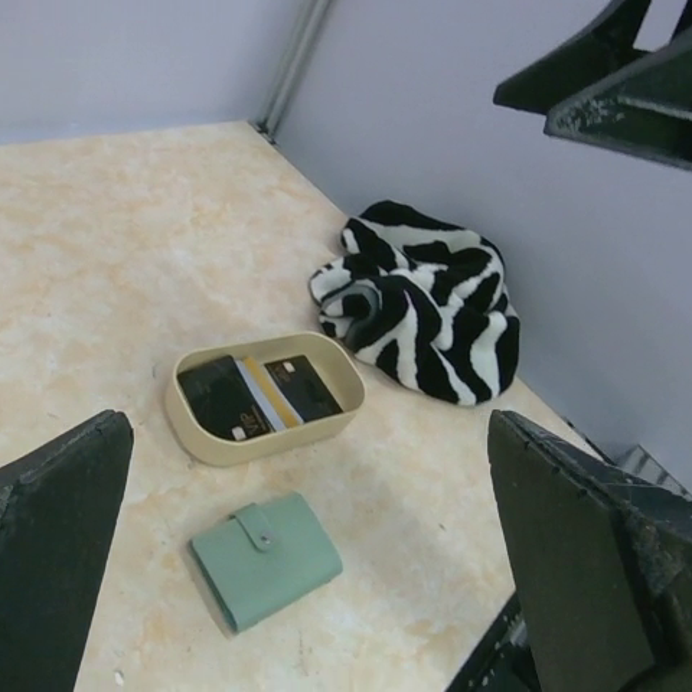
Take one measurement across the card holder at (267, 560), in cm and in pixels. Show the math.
Physical size ~ 7.9 cm
Opposite edges: (236, 512), (289, 603)
Size in the image = sqrt((289 - 236)**2 + (603 - 512)**2) = 105 px
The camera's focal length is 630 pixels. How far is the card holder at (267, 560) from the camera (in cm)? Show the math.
Distance from the camera = focal length * physical size / size in the image = 630 * 7.9 / 105 = 47.4 cm
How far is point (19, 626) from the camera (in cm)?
9.2
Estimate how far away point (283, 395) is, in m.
0.591
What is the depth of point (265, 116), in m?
1.009
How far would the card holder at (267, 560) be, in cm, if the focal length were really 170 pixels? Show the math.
Distance from the camera = focal length * physical size / size in the image = 170 * 7.9 / 105 = 12.8 cm
